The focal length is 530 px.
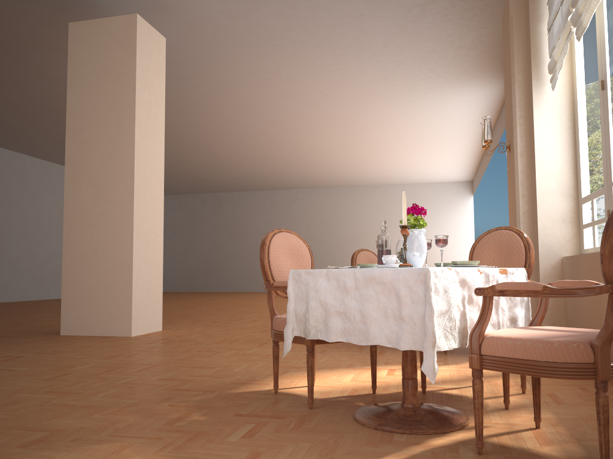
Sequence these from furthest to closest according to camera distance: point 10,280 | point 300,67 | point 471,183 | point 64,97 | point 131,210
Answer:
point 471,183
point 10,280
point 64,97
point 300,67
point 131,210

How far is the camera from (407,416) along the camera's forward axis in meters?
2.28

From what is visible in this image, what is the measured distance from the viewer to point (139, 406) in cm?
267

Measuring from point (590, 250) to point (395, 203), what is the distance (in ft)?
50.4

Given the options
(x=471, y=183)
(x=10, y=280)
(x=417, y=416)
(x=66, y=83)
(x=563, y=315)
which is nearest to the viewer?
(x=417, y=416)

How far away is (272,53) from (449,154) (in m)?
8.24

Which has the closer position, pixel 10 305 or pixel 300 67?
pixel 300 67

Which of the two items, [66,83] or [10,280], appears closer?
[66,83]

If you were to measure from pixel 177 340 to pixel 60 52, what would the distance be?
520 cm

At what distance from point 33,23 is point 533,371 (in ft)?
24.8

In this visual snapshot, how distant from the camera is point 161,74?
256 inches

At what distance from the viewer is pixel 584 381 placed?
10.5ft

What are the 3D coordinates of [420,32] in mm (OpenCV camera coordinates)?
(1581, -2824, 7359)

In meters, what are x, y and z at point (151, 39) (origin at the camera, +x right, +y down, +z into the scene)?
(-1.84, -2.33, 6.27)

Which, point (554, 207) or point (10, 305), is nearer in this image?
point (554, 207)

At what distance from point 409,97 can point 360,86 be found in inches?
45.0

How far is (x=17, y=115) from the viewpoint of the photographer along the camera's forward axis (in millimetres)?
10981

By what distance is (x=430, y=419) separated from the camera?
2.27 meters

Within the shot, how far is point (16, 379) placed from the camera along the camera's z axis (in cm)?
337

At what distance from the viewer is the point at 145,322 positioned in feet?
19.7

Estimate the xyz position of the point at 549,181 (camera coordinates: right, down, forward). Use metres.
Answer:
(2.24, -0.50, 4.88)

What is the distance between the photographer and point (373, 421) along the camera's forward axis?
230cm

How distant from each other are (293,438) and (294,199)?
18.7 m
